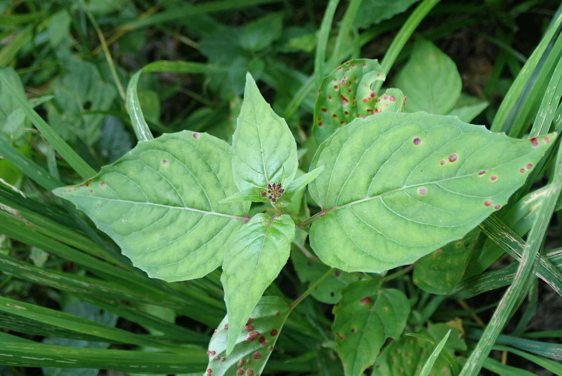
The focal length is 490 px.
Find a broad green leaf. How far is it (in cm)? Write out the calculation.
Position in the image: (410, 185)
Edge pixels: (312, 223), (555, 137)
Apparent size = √((555 - 312)² + (223 - 137)²) = 258 px
True size ≈ 7.9 cm
Distance = focal length · true size / apparent size = 490 · 7.9 / 258 = 15.0 cm
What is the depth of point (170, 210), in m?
0.173
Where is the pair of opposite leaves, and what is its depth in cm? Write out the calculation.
Position in the image: (354, 196)
Edge pixels: (61, 196), (536, 162)
Apparent size = √((536 - 61)² + (196 - 162)²) = 476 px
True size ≈ 15.6 cm
Distance = focal length · true size / apparent size = 490 · 15.6 / 476 = 16.1 cm
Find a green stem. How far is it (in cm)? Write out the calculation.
Position in the image: (311, 288)
Edge pixels: (289, 309), (335, 268)
Apparent size = √((335 - 289)² + (309 - 268)²) = 62 px
True size ≈ 2.3 cm
Distance = focal length · true size / apparent size = 490 · 2.3 / 62 = 18.2 cm
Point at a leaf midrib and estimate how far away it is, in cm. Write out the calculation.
Position in the image: (171, 206)
Edge pixels: (75, 195), (245, 218)
Apparent size = √((245 - 75)² + (218 - 195)²) = 172 px
True size ≈ 6.1 cm
Distance = focal length · true size / apparent size = 490 · 6.1 / 172 = 17.4 cm
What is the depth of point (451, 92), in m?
0.219
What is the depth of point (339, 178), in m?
0.164
